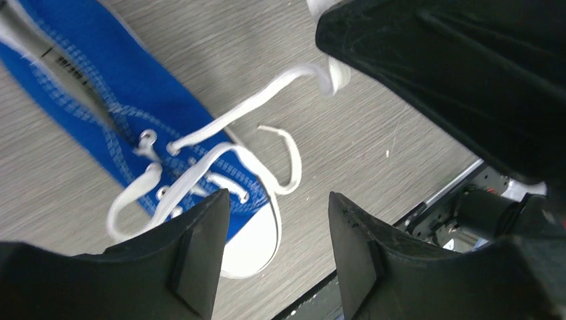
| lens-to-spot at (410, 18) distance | 0.08 meters |
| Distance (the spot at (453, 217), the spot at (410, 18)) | 0.40 meters |
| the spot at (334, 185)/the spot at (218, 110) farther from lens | the spot at (334, 185) |
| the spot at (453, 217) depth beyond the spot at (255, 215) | 0.16 meters |
